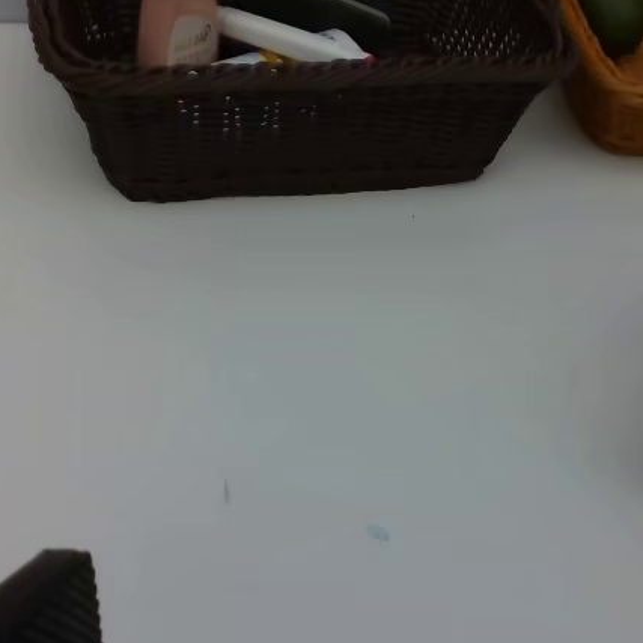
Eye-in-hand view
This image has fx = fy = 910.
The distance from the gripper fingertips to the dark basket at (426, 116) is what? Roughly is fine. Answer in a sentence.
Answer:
The dark basket at (426, 116) lies roughly 0.43m from the fingertips.
